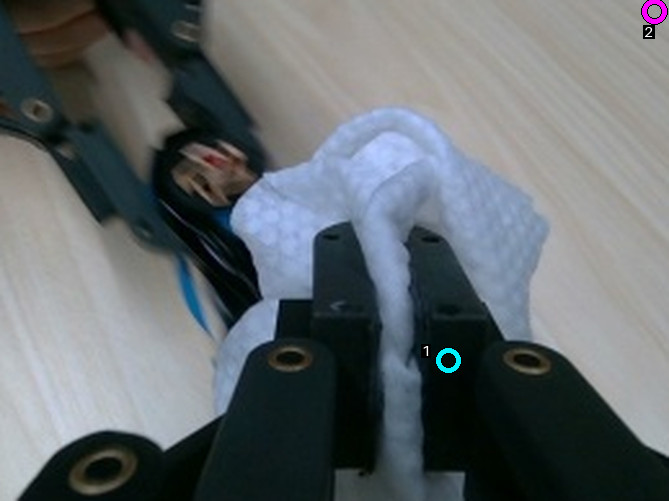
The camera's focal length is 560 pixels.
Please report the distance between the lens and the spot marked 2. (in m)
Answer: 0.261
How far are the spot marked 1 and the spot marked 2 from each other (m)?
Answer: 0.262
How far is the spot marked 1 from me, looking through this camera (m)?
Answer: 0.075
